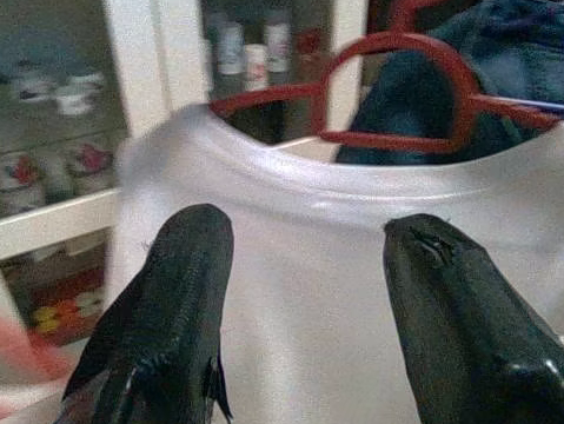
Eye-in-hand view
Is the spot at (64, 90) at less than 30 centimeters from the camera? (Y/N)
N
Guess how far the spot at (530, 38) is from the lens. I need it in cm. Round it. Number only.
34
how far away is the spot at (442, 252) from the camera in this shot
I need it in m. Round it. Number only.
0.08
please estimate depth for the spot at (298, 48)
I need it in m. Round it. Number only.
0.86
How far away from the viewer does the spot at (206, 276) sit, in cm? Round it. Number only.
7
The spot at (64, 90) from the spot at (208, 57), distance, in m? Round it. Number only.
0.25
